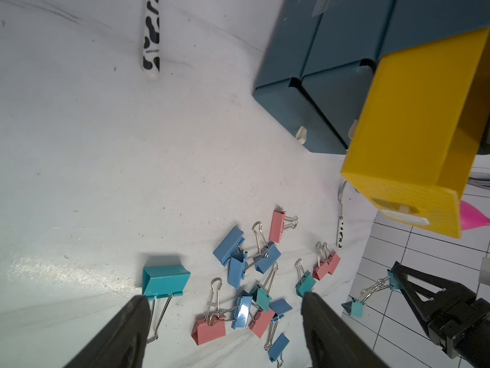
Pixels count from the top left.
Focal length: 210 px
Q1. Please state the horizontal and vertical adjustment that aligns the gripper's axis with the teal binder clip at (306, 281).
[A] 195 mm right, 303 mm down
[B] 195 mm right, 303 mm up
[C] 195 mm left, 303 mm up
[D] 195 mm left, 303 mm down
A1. [A] 195 mm right, 303 mm down

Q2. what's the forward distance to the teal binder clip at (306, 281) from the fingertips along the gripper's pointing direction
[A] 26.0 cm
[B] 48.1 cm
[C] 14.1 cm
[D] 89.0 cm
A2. [A] 26.0 cm

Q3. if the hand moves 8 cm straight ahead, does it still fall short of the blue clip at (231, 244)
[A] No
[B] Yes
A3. [B] Yes

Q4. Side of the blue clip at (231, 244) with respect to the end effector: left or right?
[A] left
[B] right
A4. [B] right

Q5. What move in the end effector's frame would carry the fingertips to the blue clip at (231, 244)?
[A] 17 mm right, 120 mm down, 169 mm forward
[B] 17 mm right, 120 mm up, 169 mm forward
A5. [A] 17 mm right, 120 mm down, 169 mm forward

